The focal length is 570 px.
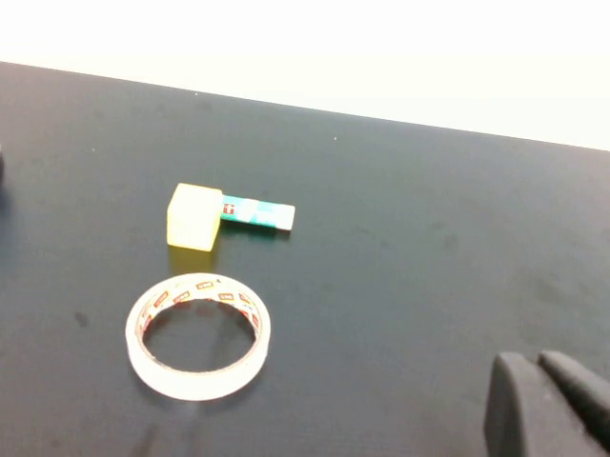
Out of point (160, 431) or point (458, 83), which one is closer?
point (160, 431)

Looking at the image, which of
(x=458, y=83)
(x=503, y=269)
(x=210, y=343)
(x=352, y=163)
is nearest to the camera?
(x=210, y=343)

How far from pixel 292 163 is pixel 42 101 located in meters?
0.262

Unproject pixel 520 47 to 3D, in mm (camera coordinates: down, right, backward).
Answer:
(-205, 242, -631)

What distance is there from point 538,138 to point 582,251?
21.3cm

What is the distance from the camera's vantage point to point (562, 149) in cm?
67.1

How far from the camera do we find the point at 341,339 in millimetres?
411

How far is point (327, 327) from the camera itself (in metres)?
0.417

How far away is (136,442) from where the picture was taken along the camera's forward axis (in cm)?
33.2

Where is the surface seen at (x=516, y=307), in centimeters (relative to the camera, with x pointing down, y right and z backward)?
(5.8, 17.4, -46.1)

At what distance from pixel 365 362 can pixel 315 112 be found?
13.55 inches

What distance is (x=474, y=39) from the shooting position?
2.061 feet

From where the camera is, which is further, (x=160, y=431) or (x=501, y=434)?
(x=160, y=431)

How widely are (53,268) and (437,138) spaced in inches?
16.78

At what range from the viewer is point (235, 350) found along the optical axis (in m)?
0.391

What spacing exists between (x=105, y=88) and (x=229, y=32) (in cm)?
14.7

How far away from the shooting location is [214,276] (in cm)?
41.5

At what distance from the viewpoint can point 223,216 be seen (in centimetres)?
48.5

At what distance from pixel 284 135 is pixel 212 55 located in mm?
134

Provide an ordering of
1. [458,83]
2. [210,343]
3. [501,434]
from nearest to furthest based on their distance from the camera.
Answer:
1. [501,434]
2. [210,343]
3. [458,83]

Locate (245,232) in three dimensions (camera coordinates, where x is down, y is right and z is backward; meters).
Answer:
(-0.002, -0.044, -0.482)

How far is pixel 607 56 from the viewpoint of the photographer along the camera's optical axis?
2.074 ft
